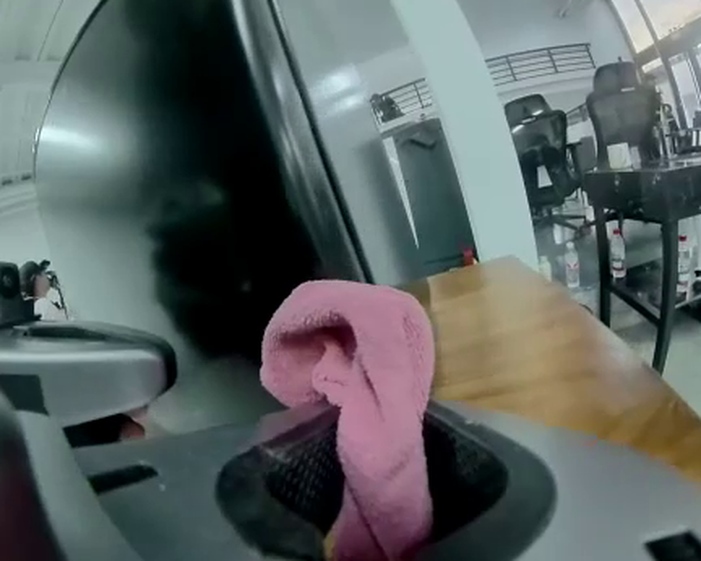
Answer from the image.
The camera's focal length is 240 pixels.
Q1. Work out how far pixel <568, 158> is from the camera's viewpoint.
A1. 48.4 inches

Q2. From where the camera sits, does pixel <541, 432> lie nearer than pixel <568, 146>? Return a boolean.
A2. True

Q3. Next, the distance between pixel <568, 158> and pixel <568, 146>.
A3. 3.3 inches

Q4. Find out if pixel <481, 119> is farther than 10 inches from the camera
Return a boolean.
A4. True

